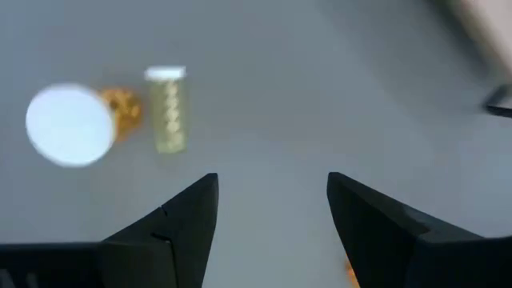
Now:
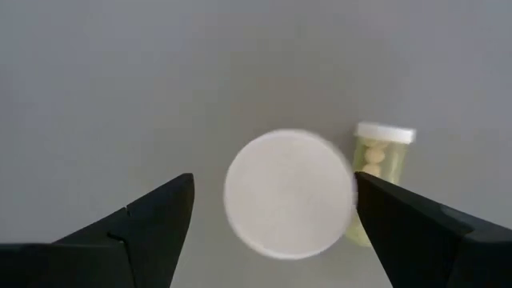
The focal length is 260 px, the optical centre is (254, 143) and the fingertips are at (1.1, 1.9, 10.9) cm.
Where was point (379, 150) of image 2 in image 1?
[171, 86]
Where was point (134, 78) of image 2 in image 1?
out of view
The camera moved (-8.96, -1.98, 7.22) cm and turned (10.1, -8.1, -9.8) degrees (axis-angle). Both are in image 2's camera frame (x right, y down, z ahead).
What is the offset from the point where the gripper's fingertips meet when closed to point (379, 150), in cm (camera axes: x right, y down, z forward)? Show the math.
Same point in image 1: (171, 86)
Lens distortion: small
Without the rotation = (171, 86) rotated by (-10.1, 8.1, 9.8) degrees = (218, 124)
Disparity in x = 218 - 379 = -161 px
Pixels from centre = 218 - 254 = -36 px
Depth = (focal length · move right - pixels from centre · move ahead) / disparity = (260 · (-8.96) - (-36) · 7.22) / (-161) = (-2329.6 - (-259.92)) / (-161) = -2069.68 / (-161) = 12.9 cm
Right of the camera = (x - centre x) · depth / focal length = (379 - 254) · 12.9 / 260 = 6.2 cm
Down from the camera = (y - centre y) · depth / focal length = (150 - 143) · 12.9 / 260 = 0.3 cm
From the fingertips = (right, down, depth) - fingertips = (6.2, 0.3, 12.9) - (1.1, 1.9, 10.9) = (5.1, -1.6, 2.0) cm
Is that point where the fingertips would close? no
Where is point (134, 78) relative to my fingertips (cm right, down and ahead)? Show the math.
Same point in image 1: out of view, so can't triangulate
Estimated depth ≈ 15.7 cm
Right of the camera = (x - centre x) · depth / focal length = (134 - 254) · 15.7 / 260 = -7.2 cm
Down from the camera = (y - centre y) · depth / focal length = (78 - 143) · 15.7 / 260 = -3.9 cm
From the fingertips = (right, down, depth) - fingertips = (-7.2, -3.9, 15.7) - (1.1, 1.9, 10.9) = (-8.3, -5.8, 4.8) cm
Is that point where the fingertips would close? no
